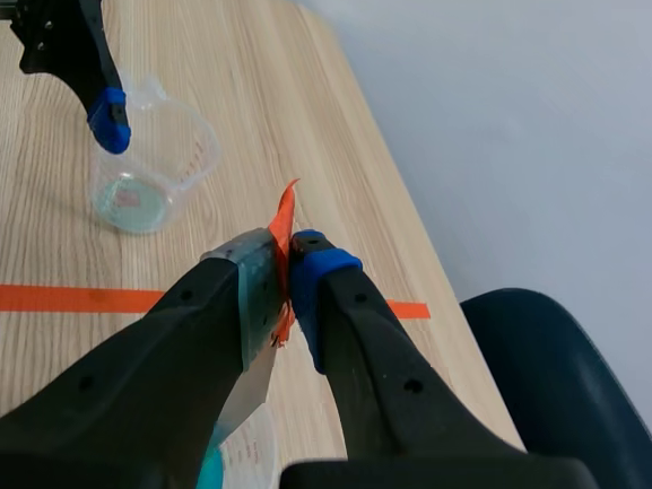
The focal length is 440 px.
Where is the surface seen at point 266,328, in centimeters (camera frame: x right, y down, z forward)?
(-1.6, 2.3, 12.2)

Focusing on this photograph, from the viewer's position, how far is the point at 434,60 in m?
0.860

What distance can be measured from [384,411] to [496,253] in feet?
3.620

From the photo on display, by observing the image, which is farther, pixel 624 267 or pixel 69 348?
pixel 624 267

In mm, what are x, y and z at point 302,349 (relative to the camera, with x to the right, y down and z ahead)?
(-21, 93, 393)

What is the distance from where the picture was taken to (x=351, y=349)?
0.081 meters

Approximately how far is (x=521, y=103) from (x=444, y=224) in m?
0.328

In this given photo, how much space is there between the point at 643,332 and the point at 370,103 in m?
0.904

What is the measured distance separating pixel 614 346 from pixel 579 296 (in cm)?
20.2

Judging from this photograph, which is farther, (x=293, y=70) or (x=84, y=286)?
(x=293, y=70)

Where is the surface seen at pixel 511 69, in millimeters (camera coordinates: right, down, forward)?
(354, -335, 831)

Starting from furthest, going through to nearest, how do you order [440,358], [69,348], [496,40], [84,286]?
[496,40], [440,358], [84,286], [69,348]

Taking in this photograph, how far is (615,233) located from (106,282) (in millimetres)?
1032

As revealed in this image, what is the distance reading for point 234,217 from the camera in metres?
0.441

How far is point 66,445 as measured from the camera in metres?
0.052

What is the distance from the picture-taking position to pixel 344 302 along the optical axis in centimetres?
9.0

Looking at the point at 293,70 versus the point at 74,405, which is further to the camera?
the point at 293,70

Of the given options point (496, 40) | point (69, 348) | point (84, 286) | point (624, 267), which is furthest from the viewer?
point (624, 267)

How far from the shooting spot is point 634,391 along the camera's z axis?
1.238 m

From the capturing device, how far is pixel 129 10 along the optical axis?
21.47 inches

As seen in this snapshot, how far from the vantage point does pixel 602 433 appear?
0.484 metres

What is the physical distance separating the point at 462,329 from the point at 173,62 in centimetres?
47.7

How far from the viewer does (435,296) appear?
1.780 ft
